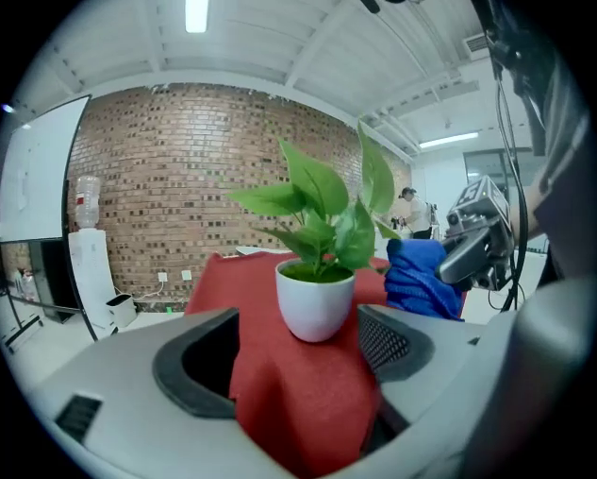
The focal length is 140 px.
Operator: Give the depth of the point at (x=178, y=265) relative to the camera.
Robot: 4.1 feet
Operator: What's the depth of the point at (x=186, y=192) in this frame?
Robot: 3.9 feet
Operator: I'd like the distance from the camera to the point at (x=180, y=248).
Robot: 4.1 feet
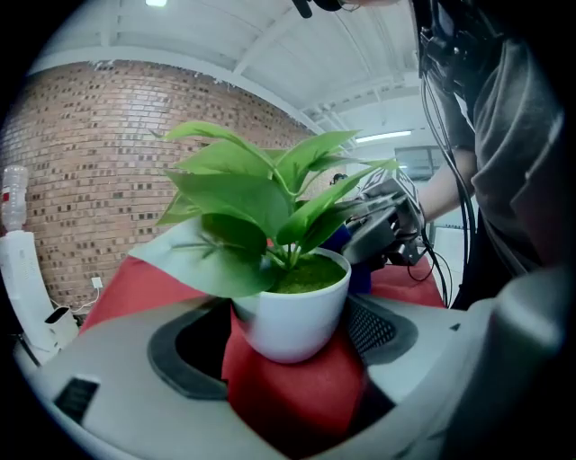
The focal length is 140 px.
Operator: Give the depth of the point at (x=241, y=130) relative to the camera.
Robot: 5.0 feet
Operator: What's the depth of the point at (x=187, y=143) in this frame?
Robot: 3.5 feet
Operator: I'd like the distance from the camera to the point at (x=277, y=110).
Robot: 6.3 feet
